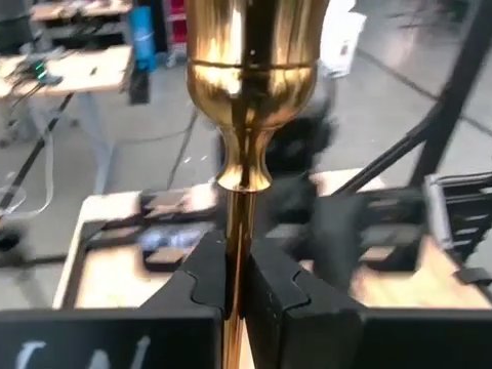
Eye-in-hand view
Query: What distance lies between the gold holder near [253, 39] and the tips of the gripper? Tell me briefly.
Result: Around 0.065 m to the gold holder near [253, 39].
